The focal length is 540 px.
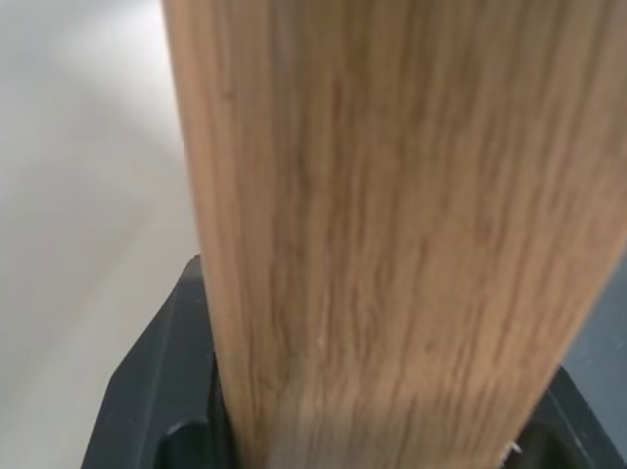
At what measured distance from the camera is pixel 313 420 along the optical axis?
0.054 metres

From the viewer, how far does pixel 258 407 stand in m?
0.056

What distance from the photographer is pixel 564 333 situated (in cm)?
5.2

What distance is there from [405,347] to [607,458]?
0.092ft

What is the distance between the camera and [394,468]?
0.194ft

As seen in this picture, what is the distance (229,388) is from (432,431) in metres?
0.021

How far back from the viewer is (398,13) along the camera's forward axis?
0.033m

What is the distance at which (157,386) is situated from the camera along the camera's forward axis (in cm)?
6.0

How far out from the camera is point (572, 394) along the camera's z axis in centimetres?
6.4

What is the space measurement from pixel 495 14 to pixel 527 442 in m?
0.046

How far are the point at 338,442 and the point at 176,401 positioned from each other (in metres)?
0.018

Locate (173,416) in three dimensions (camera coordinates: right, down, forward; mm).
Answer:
(-15, 19, 57)

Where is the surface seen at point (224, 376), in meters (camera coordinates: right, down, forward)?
(-0.010, 0.015, 0.058)

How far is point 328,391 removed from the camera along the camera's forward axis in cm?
5.2

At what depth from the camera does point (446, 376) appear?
52 mm

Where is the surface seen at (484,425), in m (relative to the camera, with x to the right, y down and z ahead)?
(0.017, 0.019, 0.057)
